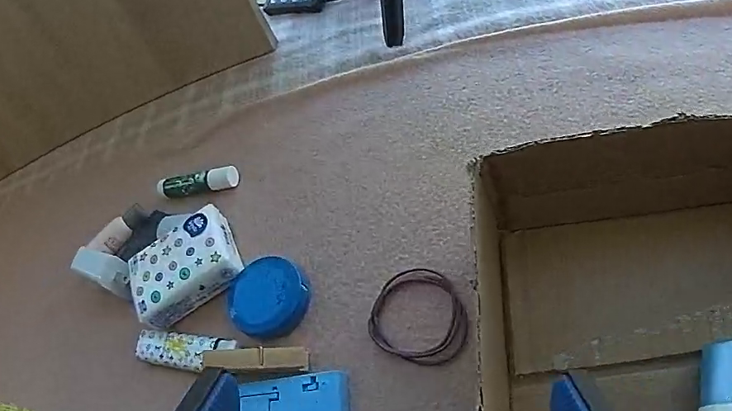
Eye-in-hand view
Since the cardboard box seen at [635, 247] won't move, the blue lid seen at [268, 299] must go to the right in the image to meet it.
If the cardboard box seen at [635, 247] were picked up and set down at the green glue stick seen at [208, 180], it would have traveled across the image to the left.
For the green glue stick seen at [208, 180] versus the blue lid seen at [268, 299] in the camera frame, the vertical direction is up.
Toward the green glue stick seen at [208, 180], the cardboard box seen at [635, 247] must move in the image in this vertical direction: up.
